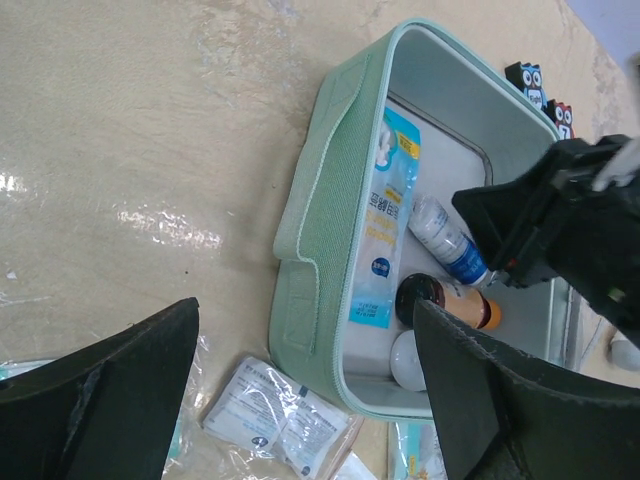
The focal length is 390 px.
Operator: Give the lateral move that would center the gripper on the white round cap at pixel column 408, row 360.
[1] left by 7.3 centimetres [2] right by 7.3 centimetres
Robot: [2]
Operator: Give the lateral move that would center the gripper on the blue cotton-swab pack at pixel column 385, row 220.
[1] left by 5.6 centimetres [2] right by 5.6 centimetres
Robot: [2]
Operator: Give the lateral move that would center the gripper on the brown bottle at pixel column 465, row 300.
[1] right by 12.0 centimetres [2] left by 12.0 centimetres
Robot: [1]
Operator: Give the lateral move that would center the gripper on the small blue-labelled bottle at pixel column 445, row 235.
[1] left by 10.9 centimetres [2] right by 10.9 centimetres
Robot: [2]
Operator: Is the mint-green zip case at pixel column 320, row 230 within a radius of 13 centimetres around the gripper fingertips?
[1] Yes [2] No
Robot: [1]
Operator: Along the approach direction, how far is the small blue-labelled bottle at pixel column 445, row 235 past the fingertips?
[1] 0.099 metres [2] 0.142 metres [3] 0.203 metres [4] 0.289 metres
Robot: [2]
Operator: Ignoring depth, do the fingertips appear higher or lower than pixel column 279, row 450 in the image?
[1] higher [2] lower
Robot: [1]
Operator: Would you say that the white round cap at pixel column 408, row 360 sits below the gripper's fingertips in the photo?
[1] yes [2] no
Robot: [1]
